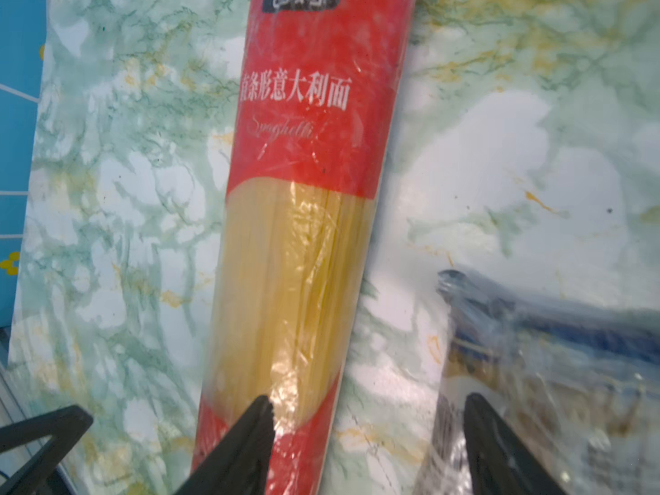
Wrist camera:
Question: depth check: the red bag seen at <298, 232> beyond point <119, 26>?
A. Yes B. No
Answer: B

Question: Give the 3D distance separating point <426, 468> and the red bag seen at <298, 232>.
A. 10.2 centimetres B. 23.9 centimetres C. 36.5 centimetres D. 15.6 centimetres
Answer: A

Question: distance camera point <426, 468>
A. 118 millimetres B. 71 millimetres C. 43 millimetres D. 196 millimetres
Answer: A

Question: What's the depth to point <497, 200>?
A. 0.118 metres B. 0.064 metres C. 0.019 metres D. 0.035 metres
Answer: A

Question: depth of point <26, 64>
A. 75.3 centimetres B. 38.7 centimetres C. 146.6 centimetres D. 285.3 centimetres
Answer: B

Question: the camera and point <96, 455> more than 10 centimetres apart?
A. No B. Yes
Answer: B

